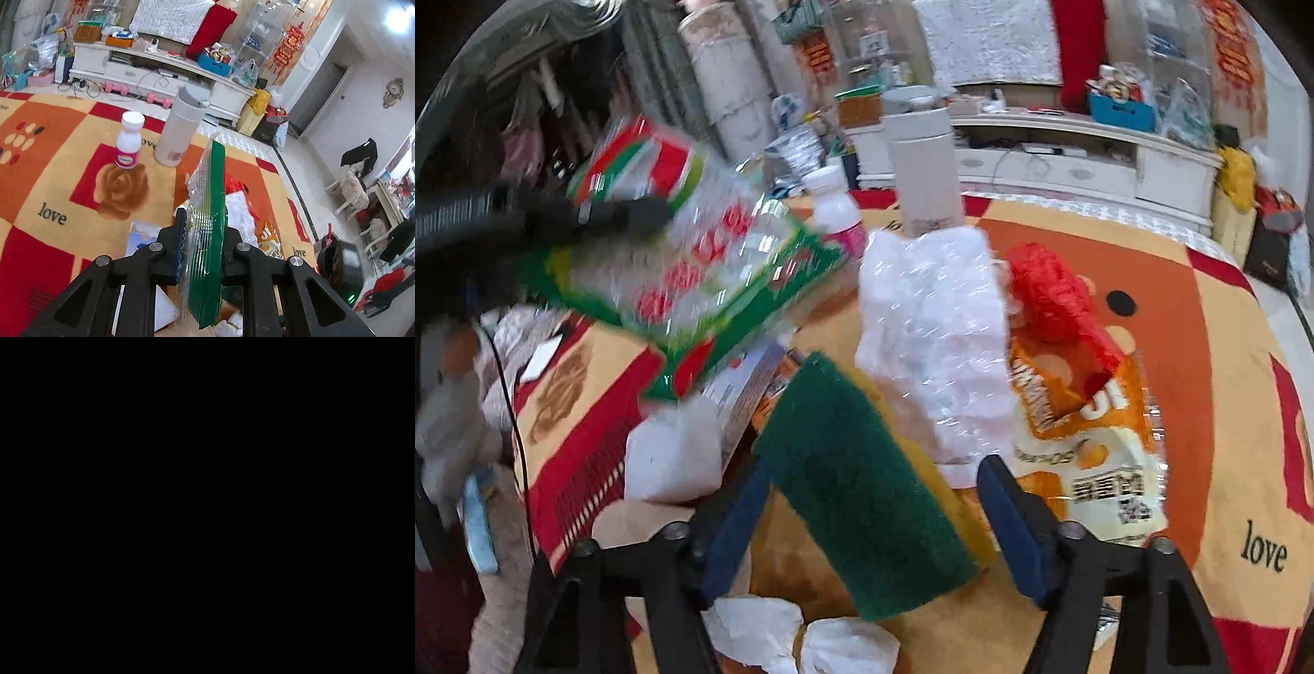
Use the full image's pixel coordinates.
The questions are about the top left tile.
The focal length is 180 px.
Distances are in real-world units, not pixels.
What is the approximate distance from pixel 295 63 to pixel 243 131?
115.9cm

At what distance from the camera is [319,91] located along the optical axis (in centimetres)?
329.3

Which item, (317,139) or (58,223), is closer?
(58,223)

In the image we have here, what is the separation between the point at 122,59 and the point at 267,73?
5.360ft

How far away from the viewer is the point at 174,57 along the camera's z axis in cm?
142.2

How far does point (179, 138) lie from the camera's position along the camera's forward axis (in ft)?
1.10

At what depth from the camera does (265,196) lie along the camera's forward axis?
45.9 cm

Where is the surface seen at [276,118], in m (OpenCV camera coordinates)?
(0.826, -0.598, 1.902)

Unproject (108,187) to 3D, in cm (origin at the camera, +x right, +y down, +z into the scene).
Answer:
(-17.5, 3.3, 27.6)

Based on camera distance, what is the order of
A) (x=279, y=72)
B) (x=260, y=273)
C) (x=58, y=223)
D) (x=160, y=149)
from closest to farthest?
1. (x=260, y=273)
2. (x=58, y=223)
3. (x=160, y=149)
4. (x=279, y=72)

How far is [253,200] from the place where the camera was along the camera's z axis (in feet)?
1.38

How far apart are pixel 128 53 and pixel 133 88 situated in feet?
1.18

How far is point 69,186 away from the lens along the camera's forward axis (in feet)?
0.77

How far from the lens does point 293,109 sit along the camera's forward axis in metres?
3.64

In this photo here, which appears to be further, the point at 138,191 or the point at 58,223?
the point at 138,191

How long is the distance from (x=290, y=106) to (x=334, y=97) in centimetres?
143.4

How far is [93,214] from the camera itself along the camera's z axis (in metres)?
0.23

